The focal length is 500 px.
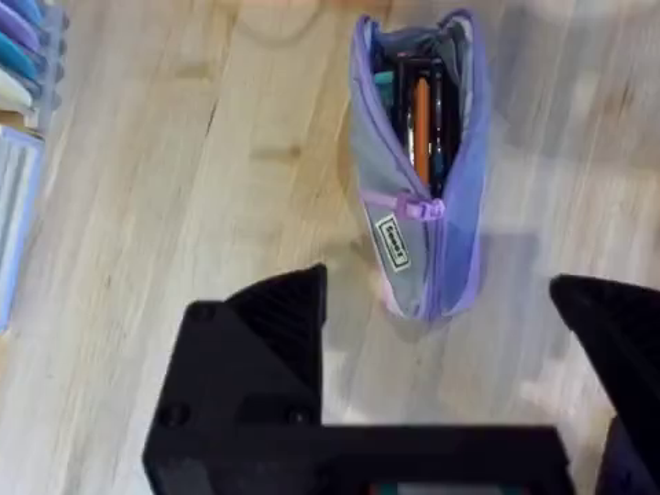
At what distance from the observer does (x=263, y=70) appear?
1.481ft

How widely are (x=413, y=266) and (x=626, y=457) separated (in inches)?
8.51

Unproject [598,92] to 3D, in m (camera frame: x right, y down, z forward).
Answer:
(0.216, -0.124, 0.405)

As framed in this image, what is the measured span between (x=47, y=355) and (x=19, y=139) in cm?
19.8

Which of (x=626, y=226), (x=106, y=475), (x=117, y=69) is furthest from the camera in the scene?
(x=117, y=69)

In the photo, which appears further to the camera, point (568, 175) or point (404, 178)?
point (568, 175)

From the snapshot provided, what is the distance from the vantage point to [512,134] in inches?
16.24

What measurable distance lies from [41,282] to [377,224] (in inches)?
12.78

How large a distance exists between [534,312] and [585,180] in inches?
4.43

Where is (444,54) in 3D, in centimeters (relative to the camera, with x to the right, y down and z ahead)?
(8.7, -14.6, 38.2)

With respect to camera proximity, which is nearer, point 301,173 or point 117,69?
point 301,173

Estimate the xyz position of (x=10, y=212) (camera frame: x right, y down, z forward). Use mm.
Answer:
(-298, -33, 466)

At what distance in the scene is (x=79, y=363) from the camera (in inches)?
17.86

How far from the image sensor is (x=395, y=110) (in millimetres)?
390

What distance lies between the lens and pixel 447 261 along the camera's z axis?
0.343m

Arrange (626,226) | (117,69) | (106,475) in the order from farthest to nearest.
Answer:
1. (117,69)
2. (106,475)
3. (626,226)

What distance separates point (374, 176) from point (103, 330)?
286mm

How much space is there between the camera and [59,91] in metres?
0.483

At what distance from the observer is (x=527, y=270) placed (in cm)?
40.0

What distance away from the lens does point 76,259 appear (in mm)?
464

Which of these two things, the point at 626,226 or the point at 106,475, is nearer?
the point at 626,226

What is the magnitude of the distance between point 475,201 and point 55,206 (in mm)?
380

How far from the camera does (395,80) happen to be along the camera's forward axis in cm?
39.2
